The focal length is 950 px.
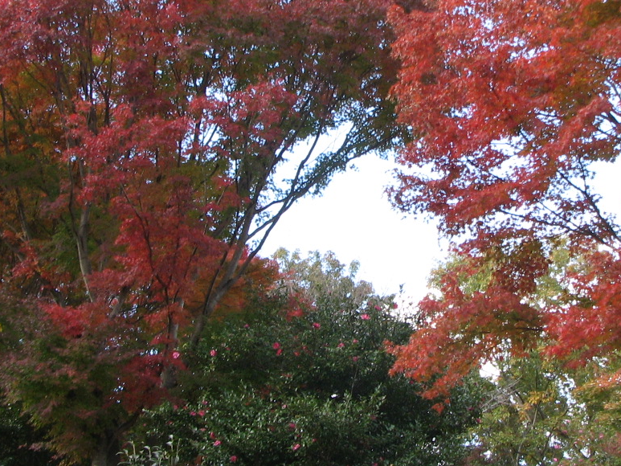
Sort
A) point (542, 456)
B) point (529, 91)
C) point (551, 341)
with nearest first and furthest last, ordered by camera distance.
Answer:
point (529, 91) < point (551, 341) < point (542, 456)

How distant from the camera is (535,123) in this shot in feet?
27.8

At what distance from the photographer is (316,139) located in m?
14.0

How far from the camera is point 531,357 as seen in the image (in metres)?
24.3

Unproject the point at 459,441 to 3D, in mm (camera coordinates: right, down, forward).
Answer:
(2241, 3124, 14263)

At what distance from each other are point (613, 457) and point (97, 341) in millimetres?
12075

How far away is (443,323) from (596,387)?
13494 mm

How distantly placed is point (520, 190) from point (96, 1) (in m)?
6.74

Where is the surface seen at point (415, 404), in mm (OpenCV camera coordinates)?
(1604, 2590, 14407)

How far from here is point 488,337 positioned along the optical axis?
9.32 metres

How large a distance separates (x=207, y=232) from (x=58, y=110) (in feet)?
10.2

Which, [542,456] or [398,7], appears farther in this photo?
[542,456]

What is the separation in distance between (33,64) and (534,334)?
8.16m

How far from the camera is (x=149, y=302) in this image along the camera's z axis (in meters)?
13.7

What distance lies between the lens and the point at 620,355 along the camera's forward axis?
847 inches

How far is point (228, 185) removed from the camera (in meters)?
13.0

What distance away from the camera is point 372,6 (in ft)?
42.2

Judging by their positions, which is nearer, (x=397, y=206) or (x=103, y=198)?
(x=397, y=206)

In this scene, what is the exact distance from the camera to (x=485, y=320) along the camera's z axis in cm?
912

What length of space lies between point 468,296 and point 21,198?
8.24 meters

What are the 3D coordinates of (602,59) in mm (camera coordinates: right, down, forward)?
(2531, -1505, 7975)

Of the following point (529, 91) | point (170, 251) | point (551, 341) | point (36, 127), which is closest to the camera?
point (529, 91)

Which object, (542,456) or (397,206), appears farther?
(542,456)
